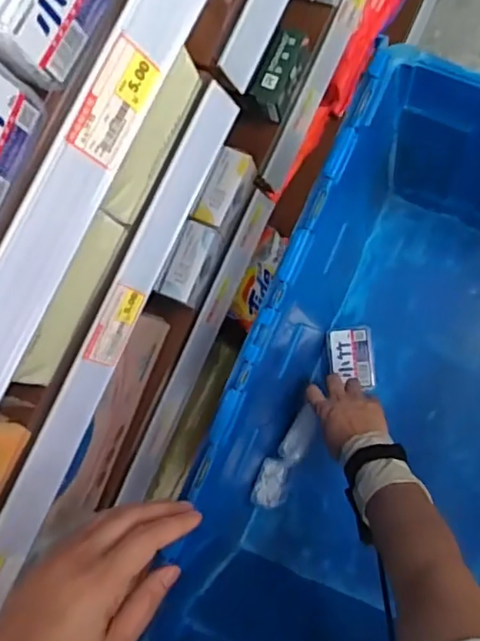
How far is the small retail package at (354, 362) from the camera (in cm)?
78.4
